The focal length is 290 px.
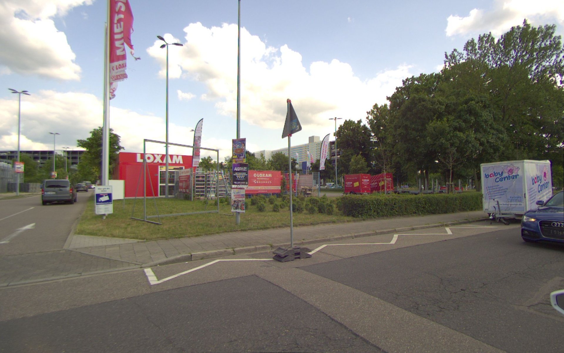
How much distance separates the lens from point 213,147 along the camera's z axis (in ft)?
45.7

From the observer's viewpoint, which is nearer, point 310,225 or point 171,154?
point 310,225

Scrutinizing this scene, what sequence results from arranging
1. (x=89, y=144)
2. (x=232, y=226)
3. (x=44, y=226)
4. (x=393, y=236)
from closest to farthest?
(x=393, y=236)
(x=232, y=226)
(x=44, y=226)
(x=89, y=144)

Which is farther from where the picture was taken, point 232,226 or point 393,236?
point 232,226

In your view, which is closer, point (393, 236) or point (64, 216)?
point (393, 236)

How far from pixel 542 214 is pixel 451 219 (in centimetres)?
501

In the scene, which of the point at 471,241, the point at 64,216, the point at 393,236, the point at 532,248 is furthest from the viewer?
the point at 64,216

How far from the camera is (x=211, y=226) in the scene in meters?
9.27

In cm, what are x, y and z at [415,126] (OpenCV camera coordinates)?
(1420, -536, 3130)

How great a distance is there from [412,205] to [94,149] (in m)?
27.2

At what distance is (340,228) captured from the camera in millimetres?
9747

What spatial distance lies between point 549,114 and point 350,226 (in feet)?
116

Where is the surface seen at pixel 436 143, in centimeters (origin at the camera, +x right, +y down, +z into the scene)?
(1486, -328, 2818)

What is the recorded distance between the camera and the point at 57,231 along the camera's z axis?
29.0ft

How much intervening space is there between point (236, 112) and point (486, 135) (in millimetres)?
26891

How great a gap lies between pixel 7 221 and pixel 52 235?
5338 mm

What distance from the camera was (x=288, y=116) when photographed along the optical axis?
21.6ft

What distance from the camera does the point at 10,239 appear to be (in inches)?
298

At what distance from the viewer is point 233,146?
1041cm

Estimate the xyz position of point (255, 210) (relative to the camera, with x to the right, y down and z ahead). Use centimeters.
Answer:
(-143, 149, 1423)

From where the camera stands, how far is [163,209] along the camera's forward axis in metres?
14.1

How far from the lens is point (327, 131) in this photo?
84.5ft

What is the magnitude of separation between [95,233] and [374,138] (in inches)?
2986
